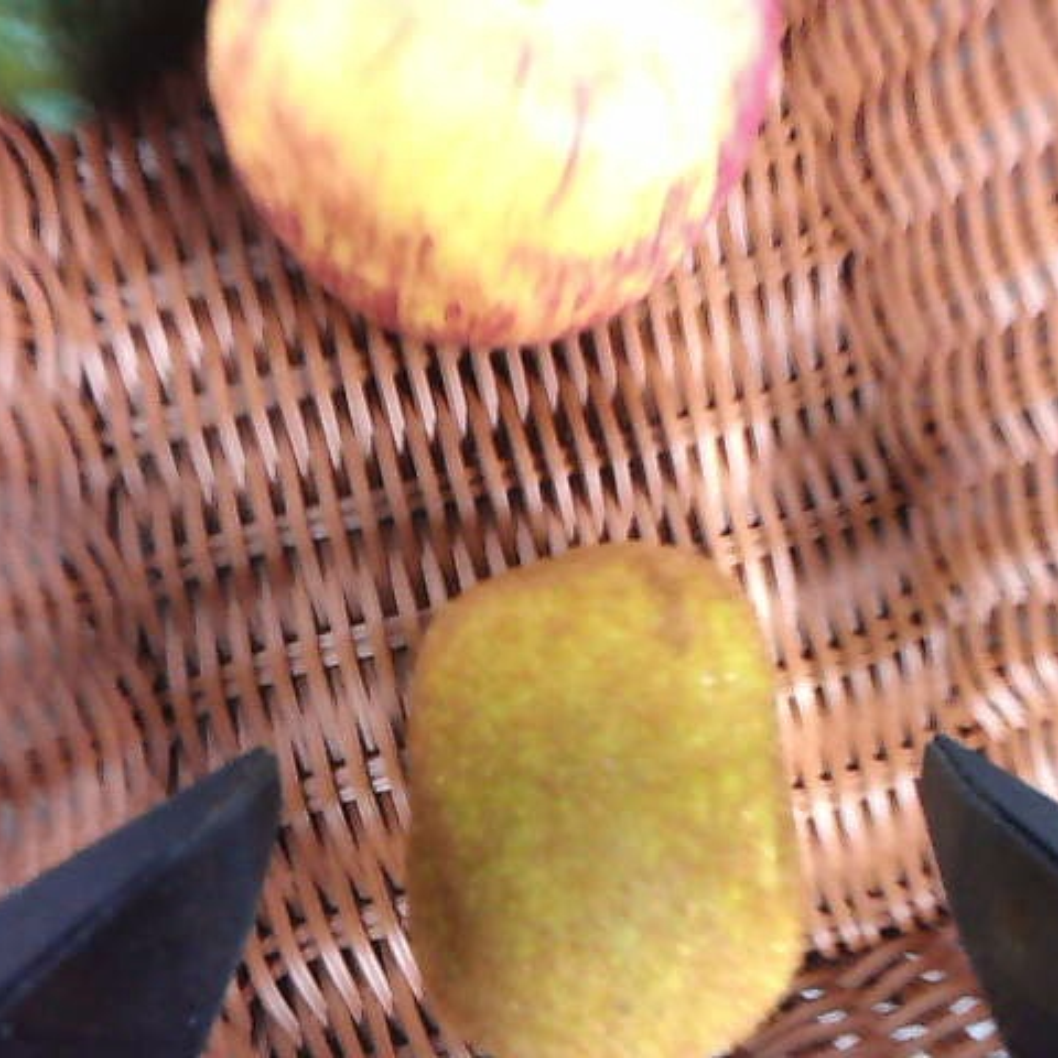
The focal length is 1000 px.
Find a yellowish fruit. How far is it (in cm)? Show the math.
Pixel: (602, 805)
Edge pixels: (411, 800), (790, 800)
Size in pixels = 790 - 411 = 379 px
Real size ≈ 4.7 cm
Distance = focal length · real size / size in pixels = 1000 · 4.7 / 379 = 12.4 cm
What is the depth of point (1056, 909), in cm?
9.1
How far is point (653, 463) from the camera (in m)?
0.170
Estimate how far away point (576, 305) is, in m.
0.126
